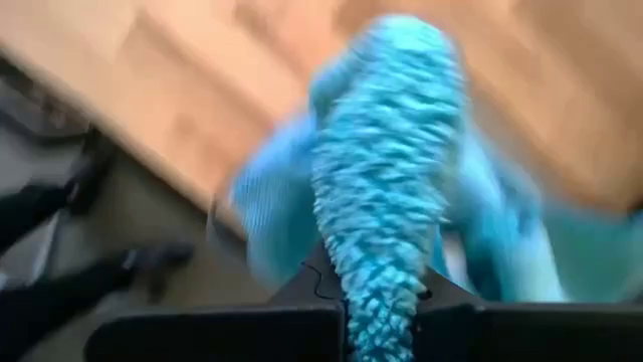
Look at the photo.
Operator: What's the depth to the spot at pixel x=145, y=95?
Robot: 272 mm
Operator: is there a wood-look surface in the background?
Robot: yes, there's a light brown wood-look surface behind.
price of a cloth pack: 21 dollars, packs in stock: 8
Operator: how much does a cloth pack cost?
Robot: a cloth pack costs 21 dollars.
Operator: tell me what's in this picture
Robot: it's a blurry view of a gripper with some fuzzy fabric bunched up in front of it, above a surface with a wood-grain look.
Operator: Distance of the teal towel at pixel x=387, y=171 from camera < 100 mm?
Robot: yes
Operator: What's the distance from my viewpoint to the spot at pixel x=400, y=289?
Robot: 64 mm
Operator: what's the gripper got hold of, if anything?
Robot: a fuzzy teal cloth
